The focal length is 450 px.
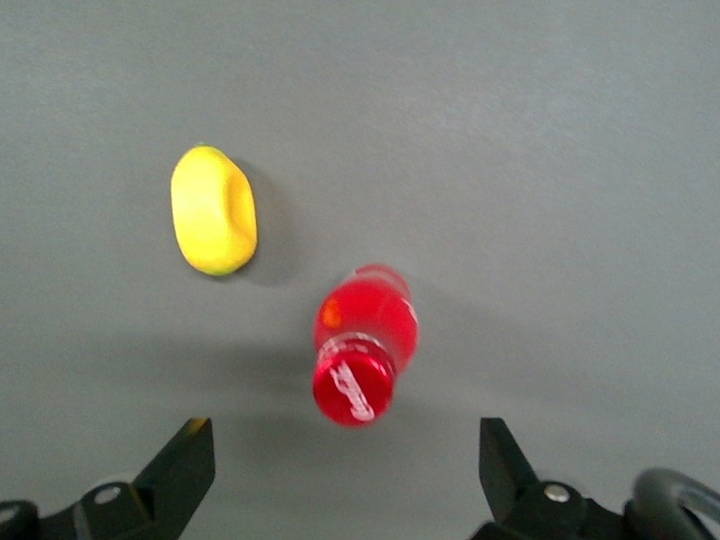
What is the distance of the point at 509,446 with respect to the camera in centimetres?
11.6

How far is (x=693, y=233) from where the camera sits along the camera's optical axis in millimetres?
313

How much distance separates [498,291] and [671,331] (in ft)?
0.427

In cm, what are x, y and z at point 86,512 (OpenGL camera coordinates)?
(-5.5, -4.9, -9.2)

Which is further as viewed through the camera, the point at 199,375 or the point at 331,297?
the point at 199,375

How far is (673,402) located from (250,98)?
1.232 feet

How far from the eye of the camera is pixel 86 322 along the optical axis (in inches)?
13.08

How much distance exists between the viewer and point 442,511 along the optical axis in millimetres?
337

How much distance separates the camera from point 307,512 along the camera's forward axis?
340 mm

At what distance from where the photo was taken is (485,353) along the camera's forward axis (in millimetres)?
325

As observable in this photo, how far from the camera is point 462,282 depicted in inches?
12.64

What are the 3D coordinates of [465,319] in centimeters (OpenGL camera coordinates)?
(7.6, -3.6, -32.3)

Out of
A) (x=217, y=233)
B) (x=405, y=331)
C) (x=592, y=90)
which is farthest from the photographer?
(x=592, y=90)

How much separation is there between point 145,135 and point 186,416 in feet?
0.672

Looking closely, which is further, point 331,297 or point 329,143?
point 329,143

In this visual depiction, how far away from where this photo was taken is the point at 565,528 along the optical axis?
0.271ft

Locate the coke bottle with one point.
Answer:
(367, 331)

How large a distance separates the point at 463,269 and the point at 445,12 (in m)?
0.176
